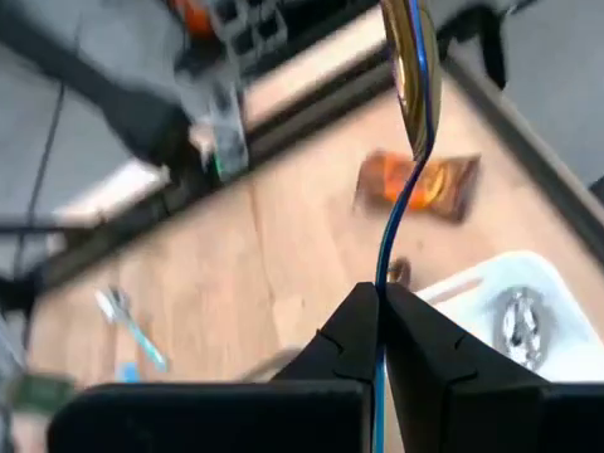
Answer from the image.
> Is the spoon at <409, 63> nearer the camera than point <481, 292> is? Answer yes or no.
Yes
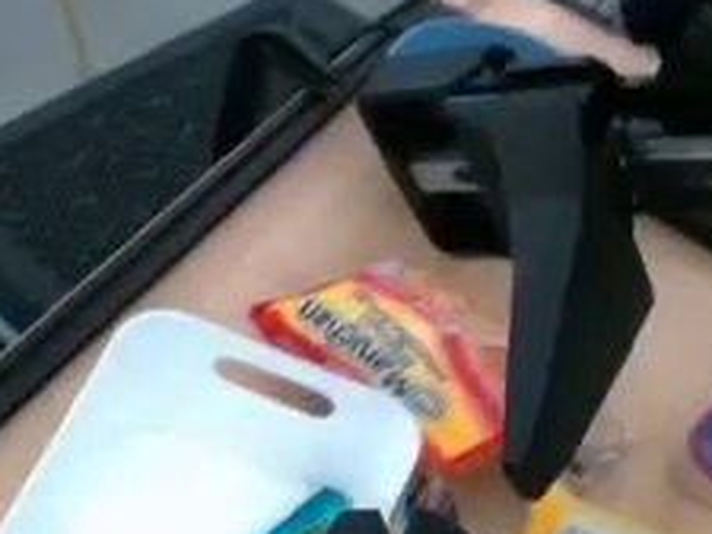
> Is point <564, 440> nearer the camera than point <163, 424> is? Answer yes or no.
Yes
